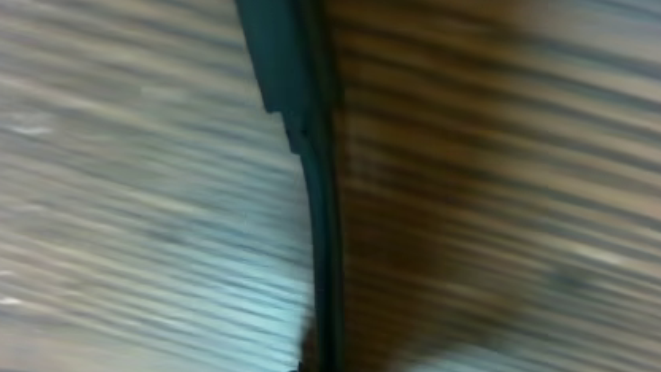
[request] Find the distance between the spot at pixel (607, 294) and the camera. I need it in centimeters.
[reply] Its depth is about 8.1 centimeters.
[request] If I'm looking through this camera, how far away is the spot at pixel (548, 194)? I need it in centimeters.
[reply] 7.6 centimeters.
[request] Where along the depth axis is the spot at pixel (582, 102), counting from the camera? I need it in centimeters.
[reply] The spot at pixel (582, 102) sits about 7.1 centimeters away.
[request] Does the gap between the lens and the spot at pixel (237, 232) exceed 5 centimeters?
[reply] yes
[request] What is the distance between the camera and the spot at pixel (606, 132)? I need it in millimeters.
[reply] The depth is 71 millimeters.
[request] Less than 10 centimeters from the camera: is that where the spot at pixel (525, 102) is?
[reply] yes
